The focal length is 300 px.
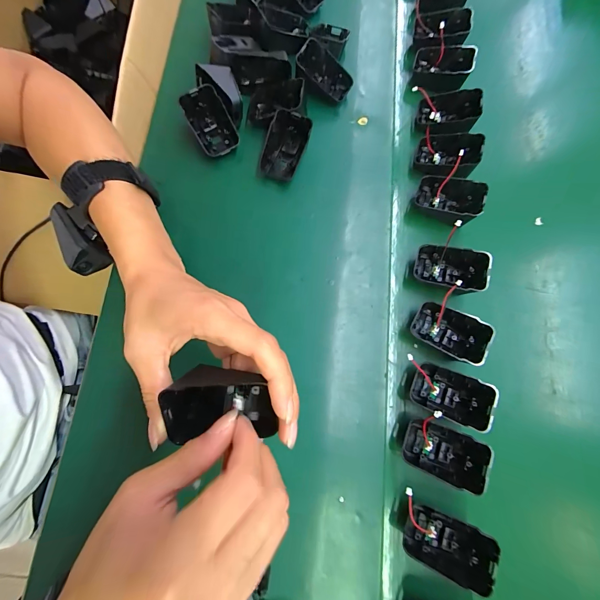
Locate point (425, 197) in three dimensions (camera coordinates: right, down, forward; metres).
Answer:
(0.147, -0.120, 0.348)

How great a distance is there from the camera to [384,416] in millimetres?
290

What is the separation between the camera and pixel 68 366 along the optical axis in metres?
0.372

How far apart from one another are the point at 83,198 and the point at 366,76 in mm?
372

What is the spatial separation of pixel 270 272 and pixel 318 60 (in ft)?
0.880

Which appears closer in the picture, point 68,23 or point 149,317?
point 149,317

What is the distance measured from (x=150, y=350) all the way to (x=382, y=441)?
22.5 centimetres

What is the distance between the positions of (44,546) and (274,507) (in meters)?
0.239

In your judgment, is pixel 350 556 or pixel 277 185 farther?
pixel 277 185

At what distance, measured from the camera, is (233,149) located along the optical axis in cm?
35.0

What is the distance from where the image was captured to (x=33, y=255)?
34.9cm

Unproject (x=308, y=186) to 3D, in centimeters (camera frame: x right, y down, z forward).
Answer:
(1.0, -13.4, 35.0)

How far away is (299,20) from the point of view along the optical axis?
38.7 centimetres

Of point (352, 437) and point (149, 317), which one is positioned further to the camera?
point (352, 437)

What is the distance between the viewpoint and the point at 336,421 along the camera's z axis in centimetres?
28.3

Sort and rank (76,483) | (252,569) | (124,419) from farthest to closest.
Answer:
(124,419) > (76,483) > (252,569)

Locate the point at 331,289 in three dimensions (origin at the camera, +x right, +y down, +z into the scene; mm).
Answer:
(33, -11, 315)

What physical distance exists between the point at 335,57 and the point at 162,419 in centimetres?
42.5

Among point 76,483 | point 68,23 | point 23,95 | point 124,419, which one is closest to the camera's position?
point 23,95

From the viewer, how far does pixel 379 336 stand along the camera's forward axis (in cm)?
30.4

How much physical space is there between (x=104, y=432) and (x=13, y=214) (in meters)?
0.266

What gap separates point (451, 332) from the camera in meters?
0.304

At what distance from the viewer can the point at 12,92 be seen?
0.228m
